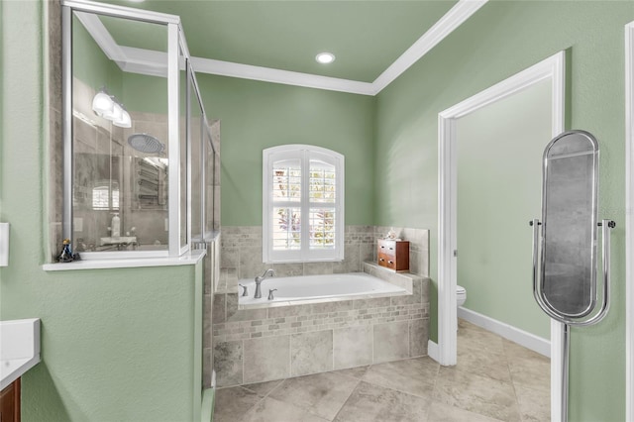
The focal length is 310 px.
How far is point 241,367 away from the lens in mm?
2383

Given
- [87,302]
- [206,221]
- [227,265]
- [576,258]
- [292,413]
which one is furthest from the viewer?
[227,265]

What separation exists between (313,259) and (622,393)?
271 cm

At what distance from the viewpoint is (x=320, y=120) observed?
12.2 ft

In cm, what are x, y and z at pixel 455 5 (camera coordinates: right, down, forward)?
(104, -154, 233)

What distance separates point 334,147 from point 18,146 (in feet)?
9.70

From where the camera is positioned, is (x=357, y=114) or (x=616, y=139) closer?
(x=616, y=139)

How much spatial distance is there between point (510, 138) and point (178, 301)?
344 cm

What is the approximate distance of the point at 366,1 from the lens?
2.31m

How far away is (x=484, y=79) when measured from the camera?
2230mm

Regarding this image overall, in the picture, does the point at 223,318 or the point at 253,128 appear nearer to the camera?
the point at 223,318

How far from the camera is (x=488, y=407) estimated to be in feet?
6.79

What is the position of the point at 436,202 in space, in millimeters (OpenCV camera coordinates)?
(1068, -75, 2779)

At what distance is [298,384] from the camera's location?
7.78ft

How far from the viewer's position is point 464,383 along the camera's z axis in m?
2.36

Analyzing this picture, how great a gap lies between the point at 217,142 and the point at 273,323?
2.00 m

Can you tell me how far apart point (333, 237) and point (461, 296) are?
1.53 m

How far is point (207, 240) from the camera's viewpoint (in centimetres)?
232

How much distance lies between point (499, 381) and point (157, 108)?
297 cm

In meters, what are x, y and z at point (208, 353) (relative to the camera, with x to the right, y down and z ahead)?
(-0.74, 0.97, 2.11)

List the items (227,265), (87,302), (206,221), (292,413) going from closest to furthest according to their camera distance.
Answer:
(87,302) < (292,413) < (206,221) < (227,265)

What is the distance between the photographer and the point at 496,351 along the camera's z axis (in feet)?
9.60

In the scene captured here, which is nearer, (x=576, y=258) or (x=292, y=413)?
(x=576, y=258)
